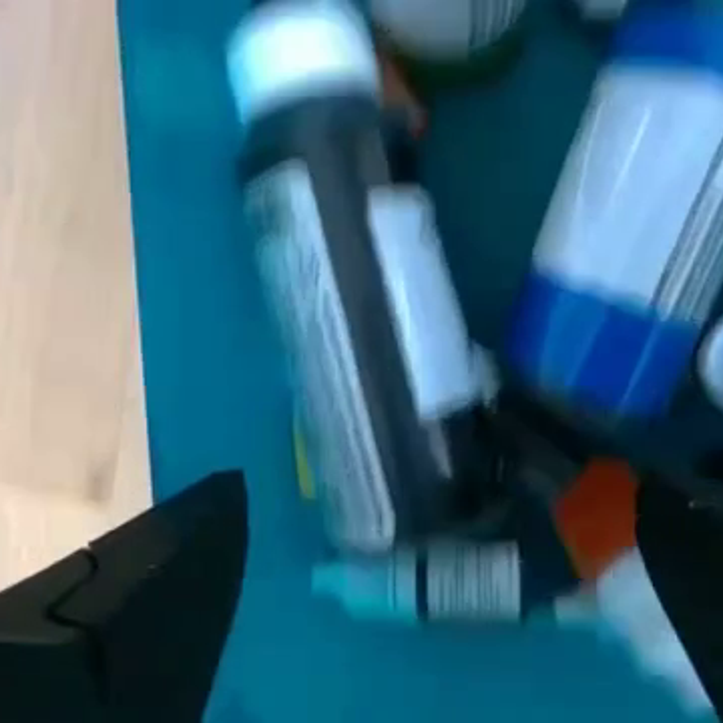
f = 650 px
### A scanner reads this picture one horizontal line at a time, beginning with the top line. Which of the white cap at pixel (304, 57) or the blue-and-white bottle at pixel (663, 201) does it reach first?
The white cap.

### After rotating the image 180 degrees, is the white cap at pixel (304, 57) on the right or left of the blue-and-white bottle at pixel (663, 201)?
Right.

### Suppose the white cap at pixel (304, 57) leans over sideways onto the blue-and-white bottle at pixel (663, 201). Which side of the white cap at pixel (304, 57) should be propped, left or right, camera's view?
Right.

### If the photo is cropped starting at the upper edge, would the white cap at pixel (304, 57) be removed before the blue-and-white bottle at pixel (663, 201)?
Yes.

